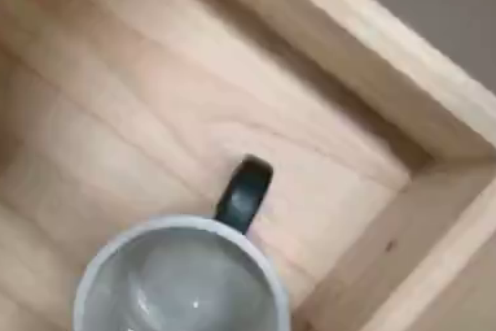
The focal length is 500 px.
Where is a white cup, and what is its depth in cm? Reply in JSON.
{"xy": [179, 294], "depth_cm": 28.9}
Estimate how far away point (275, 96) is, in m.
0.285
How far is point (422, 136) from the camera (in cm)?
25.6
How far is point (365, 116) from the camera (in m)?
0.280
